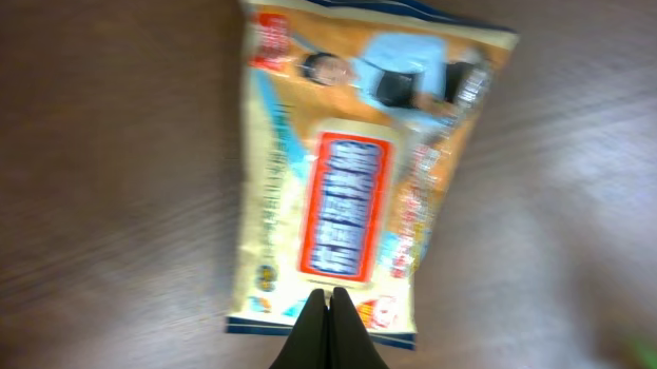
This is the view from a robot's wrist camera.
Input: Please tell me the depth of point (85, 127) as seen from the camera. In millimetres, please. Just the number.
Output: 208
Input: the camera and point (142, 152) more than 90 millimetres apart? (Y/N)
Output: Y
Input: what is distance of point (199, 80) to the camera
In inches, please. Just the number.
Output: 7.8
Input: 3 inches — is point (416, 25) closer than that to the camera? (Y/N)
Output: N
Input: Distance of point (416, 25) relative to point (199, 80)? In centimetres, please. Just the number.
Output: 12.3
